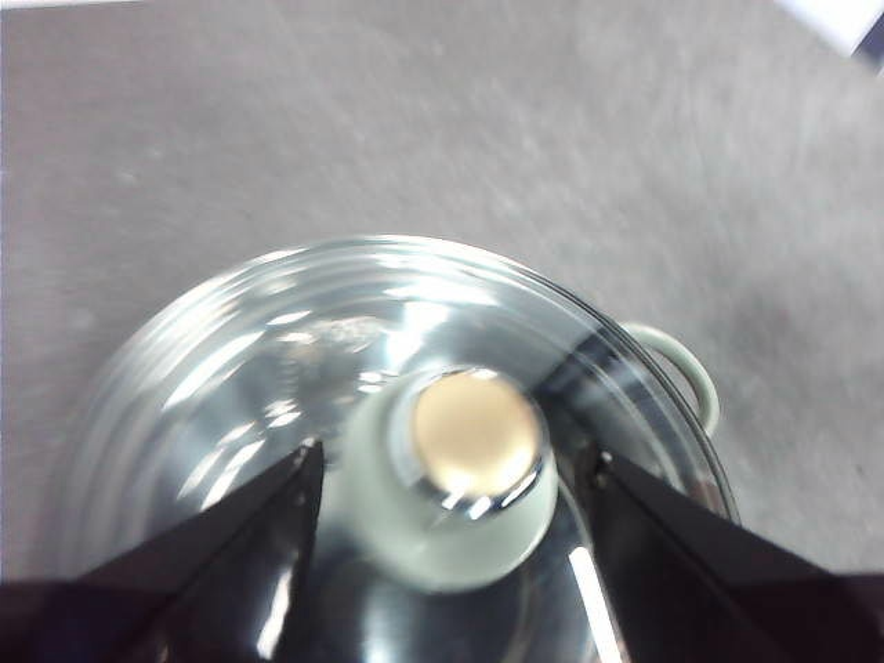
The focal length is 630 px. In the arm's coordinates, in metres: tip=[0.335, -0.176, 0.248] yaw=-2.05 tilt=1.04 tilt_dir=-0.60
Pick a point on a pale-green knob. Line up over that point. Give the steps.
Pale-green knob: at (464, 477)
Where the gripper would land: (410, 558)
Offset right in the image ≈ 0.011 m
Offset up in the image ≈ 0.014 m
Image right, in the arm's axes = (cos(yaw), sin(yaw)) = (cos(-2.05), sin(-2.05)) = (-0.461, -0.887)
Image up, in the arm's axes = (-sin(yaw), cos(yaw)) = (0.887, -0.461)
Move = offset right × image right + offset up × image up = 0.011 × (-0.461, -0.887) + 0.014 × (0.887, -0.461) = (0.007, -0.016) m
Target = tip + move = (0.335, -0.176) + (0.007, -0.016) = (0.342, -0.192) m
Distance to move = √(0.007² + (-0.016)²) = 0.017 m
Already lined up (within 0.02 m)? 0.017 < 0.02, so yes
